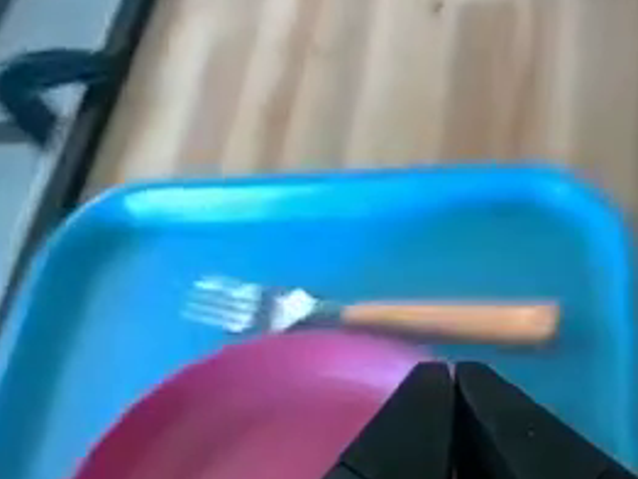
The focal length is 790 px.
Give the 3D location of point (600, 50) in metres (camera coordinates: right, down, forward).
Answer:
(0.174, -0.117, 0.479)

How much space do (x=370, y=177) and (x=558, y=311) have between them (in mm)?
132

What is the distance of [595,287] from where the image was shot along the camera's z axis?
0.394 meters

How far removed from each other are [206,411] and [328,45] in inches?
10.92

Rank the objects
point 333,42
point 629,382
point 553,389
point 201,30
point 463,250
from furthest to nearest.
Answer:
point 201,30 > point 333,42 > point 463,250 > point 553,389 > point 629,382

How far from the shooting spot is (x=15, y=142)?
2.036m

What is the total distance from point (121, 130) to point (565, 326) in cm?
34.6

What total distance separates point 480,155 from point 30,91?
338 millimetres

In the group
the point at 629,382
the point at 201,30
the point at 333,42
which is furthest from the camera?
the point at 201,30

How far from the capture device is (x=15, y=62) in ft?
1.896

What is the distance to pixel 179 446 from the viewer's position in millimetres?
410

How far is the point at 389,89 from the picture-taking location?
0.519m

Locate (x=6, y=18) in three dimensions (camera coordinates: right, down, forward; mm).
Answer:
(-905, -644, 2403)

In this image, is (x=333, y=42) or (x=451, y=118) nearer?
(x=451, y=118)

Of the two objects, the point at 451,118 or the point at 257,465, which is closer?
the point at 257,465

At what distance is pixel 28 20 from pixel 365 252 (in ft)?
7.171

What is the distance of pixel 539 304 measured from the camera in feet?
1.261

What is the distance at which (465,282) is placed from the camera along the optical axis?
0.422 meters

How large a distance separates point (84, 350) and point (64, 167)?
0.144 meters

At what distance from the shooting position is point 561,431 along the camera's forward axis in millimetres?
81

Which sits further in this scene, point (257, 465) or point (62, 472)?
point (62, 472)

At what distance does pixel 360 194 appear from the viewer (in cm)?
46.0

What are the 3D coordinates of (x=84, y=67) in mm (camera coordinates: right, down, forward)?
(-165, -122, 583)
